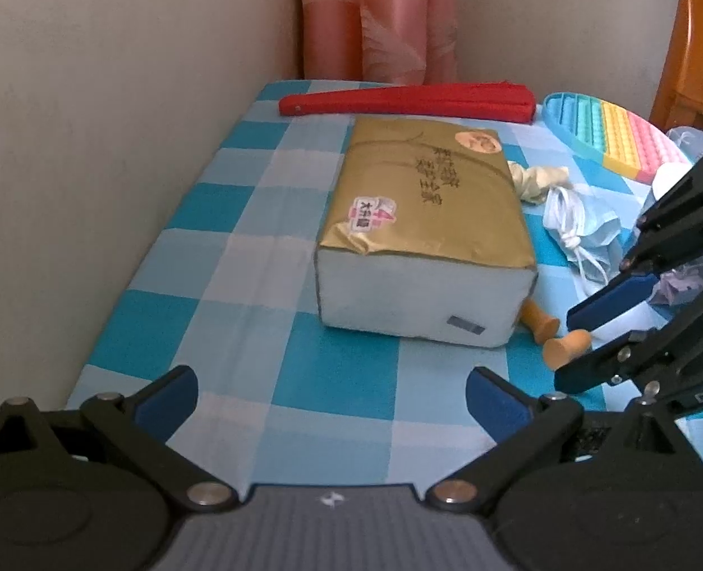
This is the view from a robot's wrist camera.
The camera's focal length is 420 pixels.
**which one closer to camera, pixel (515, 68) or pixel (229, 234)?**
Pixel (229, 234)

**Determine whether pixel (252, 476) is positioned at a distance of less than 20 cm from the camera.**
Yes

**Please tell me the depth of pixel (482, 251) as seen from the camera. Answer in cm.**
17.2 cm

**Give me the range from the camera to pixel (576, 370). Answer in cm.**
17.8 cm

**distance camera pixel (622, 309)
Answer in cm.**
18.4 cm

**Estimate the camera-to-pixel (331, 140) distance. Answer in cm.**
35.9 cm

